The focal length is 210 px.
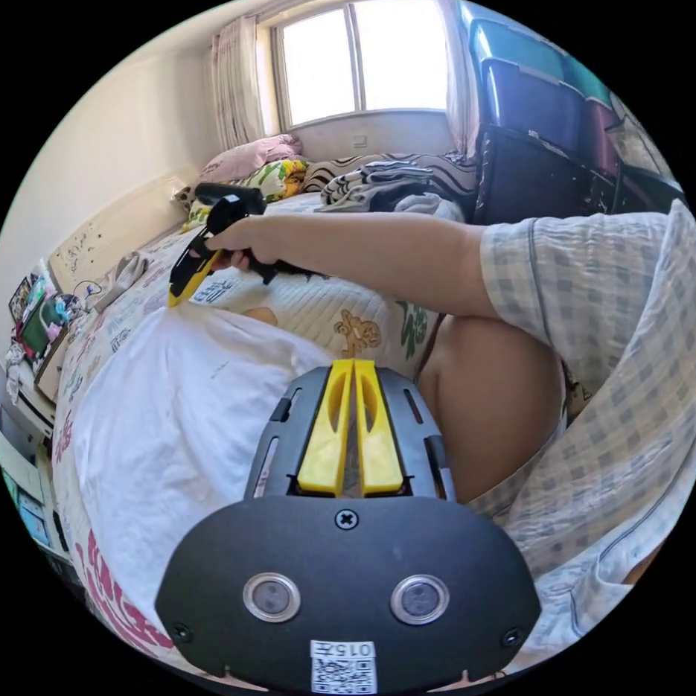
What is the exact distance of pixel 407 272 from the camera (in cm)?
18.8

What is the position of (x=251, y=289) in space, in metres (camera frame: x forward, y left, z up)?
(0.324, 0.163, 0.099)

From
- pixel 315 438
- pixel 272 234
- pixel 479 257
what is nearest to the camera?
pixel 315 438

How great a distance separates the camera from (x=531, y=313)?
12.6cm

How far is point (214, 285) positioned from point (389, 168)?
0.480 meters

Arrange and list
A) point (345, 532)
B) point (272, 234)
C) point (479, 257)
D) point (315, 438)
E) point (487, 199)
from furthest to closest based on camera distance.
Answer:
point (487, 199) → point (272, 234) → point (479, 257) → point (315, 438) → point (345, 532)

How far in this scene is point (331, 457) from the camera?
67 millimetres

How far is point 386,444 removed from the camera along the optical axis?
0.236 feet

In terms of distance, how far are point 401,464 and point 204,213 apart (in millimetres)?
1788

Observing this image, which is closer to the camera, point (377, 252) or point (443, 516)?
point (443, 516)

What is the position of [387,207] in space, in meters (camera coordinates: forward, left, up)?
(0.382, -0.082, 0.298)

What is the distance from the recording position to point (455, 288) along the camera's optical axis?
17.7 centimetres

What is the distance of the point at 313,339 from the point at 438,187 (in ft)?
3.752

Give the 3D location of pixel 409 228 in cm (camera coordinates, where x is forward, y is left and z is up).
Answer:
(17.2, -5.6, 11.1)

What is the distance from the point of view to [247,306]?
11.44 inches

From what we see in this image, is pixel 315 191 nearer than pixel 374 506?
No

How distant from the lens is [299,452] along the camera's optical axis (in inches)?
2.68

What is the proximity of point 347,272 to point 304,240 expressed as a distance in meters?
0.058

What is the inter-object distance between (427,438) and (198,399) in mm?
204

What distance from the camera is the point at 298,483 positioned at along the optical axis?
0.200 feet

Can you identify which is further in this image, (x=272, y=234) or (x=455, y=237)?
(x=272, y=234)

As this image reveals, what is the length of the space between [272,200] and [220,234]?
1207mm

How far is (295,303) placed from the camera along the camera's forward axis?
0.278 meters
